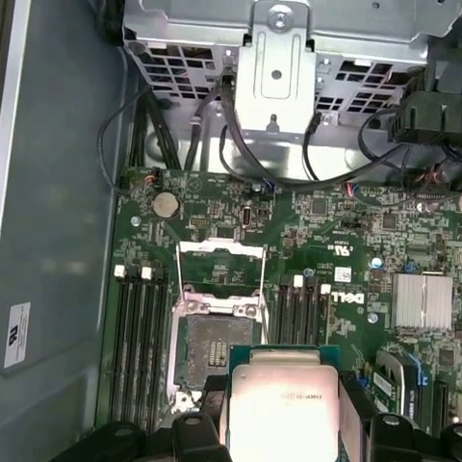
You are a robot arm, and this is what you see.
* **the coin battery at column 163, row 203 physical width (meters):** 0.022
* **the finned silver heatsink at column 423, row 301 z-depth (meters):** 0.298
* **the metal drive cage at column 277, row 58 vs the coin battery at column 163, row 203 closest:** metal drive cage
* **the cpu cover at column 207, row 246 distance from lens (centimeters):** 30.4
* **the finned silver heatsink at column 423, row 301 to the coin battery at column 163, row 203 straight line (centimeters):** 21.8
